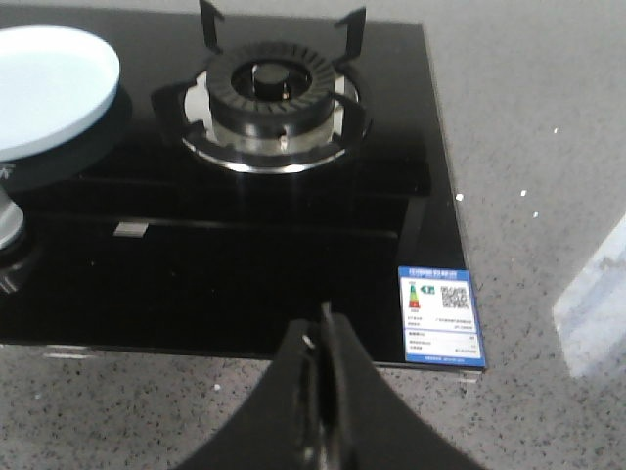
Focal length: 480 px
How far is it from the fingertips to the blue-and-white energy label?
A. 8 in
B. 14 in
A.
